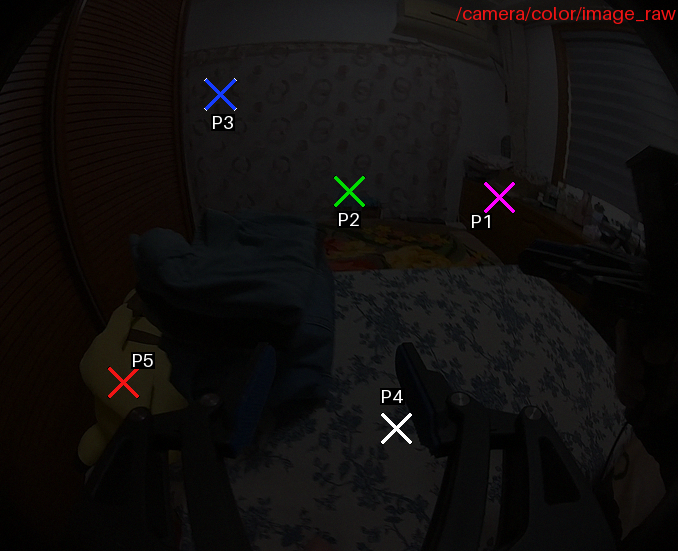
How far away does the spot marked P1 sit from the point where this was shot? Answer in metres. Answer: ~1.63m
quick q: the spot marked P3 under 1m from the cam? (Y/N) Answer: N
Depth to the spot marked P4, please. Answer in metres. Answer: ~0.23m
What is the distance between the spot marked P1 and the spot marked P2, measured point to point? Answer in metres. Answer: ~1.21m
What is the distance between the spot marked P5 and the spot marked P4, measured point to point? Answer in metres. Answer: ~0.42m
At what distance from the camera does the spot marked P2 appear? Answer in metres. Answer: ~2.05m
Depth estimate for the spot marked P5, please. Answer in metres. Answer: ~0.30m
